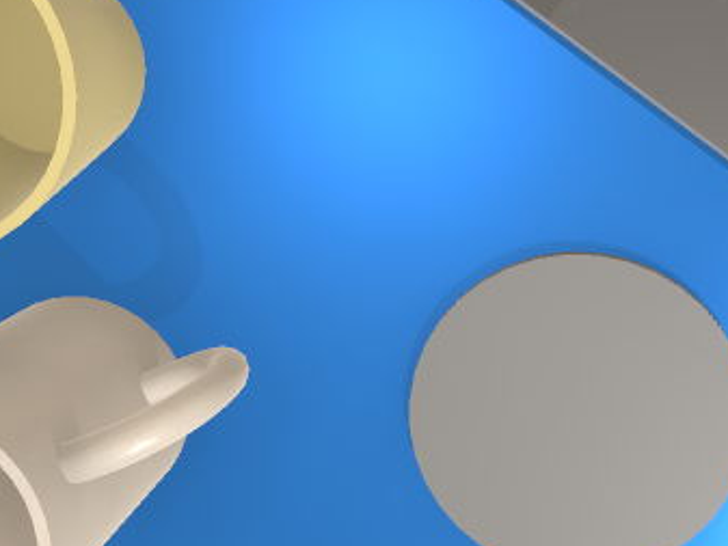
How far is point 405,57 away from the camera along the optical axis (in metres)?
0.353

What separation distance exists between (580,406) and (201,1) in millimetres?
155

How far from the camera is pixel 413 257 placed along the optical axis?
0.365 meters

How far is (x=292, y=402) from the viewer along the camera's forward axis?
38.1 centimetres

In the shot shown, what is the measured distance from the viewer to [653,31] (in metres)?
1.139

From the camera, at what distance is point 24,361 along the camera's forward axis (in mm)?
327

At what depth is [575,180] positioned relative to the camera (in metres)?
0.352

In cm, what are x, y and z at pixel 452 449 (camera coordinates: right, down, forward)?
(2.6, 5.1, 37.1)

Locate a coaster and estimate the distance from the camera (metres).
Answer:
(580, 415), 0.362 metres

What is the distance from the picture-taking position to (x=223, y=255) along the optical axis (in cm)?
37.4

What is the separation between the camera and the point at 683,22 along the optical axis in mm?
1132

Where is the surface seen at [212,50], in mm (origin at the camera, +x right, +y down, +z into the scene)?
(-42, -62, 362)
